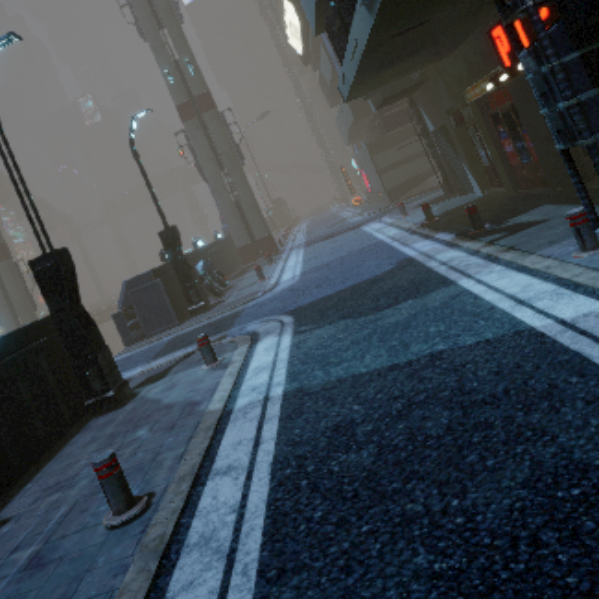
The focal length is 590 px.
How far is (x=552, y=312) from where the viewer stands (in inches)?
257

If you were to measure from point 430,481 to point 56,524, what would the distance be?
13.3ft

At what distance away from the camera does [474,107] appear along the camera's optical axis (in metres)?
15.8

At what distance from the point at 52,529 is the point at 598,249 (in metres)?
7.11

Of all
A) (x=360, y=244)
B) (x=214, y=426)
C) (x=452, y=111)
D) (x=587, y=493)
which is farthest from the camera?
(x=360, y=244)

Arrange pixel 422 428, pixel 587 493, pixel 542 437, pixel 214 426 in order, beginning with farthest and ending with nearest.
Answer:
pixel 214 426 → pixel 422 428 → pixel 542 437 → pixel 587 493

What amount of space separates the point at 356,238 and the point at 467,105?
6.69 m

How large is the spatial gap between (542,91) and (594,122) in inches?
23.6

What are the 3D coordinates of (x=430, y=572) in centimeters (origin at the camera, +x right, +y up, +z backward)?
(66, -142, -343)

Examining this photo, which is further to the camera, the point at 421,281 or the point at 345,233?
the point at 345,233

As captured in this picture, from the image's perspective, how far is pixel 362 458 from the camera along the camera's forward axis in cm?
500

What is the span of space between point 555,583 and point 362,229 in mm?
22671

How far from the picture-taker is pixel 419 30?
12.7 m

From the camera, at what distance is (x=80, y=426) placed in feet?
33.5

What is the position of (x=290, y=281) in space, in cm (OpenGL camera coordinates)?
(-35, 63, -1813)

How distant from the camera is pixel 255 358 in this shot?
1005 cm

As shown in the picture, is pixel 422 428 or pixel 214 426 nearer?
pixel 422 428

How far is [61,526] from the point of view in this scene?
607 centimetres

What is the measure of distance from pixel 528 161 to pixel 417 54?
382 cm

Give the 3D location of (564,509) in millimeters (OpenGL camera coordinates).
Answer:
(1385, -1093, -3521)

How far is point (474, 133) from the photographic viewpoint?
18000mm

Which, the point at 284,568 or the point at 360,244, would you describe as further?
the point at 360,244

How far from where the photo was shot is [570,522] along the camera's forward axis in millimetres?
3411
